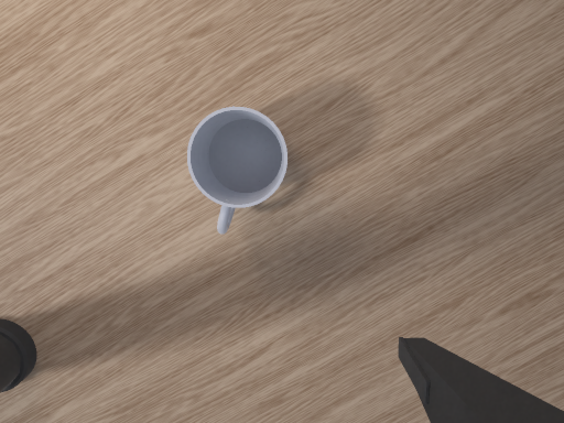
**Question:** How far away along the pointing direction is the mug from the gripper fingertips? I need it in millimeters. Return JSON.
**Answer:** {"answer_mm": 351}

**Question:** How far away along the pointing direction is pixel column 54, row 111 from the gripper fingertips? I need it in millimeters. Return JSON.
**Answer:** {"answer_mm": 354}

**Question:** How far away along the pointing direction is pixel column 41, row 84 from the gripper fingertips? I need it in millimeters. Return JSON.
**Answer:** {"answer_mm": 354}

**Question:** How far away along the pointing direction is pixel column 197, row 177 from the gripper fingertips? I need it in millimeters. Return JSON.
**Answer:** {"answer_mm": 264}

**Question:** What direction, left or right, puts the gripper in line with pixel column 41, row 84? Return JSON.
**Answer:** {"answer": "left"}

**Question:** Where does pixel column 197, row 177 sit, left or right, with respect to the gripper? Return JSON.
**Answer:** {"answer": "left"}

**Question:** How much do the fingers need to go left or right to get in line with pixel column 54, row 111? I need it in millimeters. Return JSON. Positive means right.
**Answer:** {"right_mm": -235}

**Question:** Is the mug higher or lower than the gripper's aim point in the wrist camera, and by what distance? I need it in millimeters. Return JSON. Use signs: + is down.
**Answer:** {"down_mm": -27}

